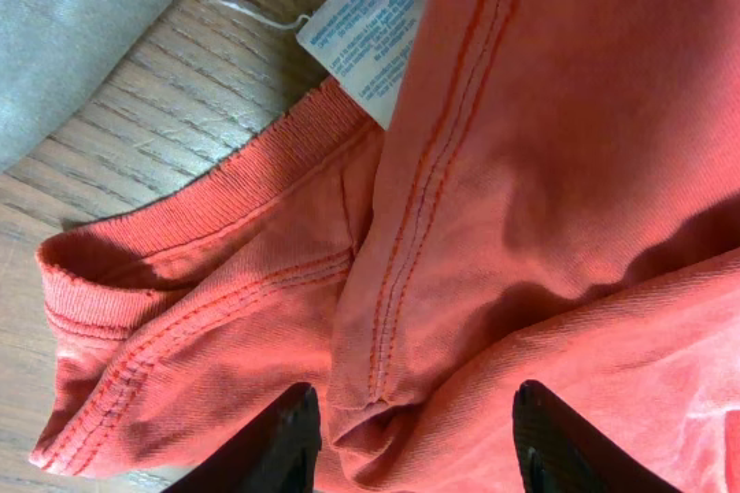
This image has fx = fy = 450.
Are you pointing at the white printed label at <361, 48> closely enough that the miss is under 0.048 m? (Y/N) N.
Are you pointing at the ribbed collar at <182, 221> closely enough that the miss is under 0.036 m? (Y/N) N.
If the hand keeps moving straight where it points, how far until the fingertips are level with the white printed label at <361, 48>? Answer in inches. 1.7 in.
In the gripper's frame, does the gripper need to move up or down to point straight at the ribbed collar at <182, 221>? Up.
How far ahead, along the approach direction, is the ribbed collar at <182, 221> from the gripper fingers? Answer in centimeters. 3.7 cm.
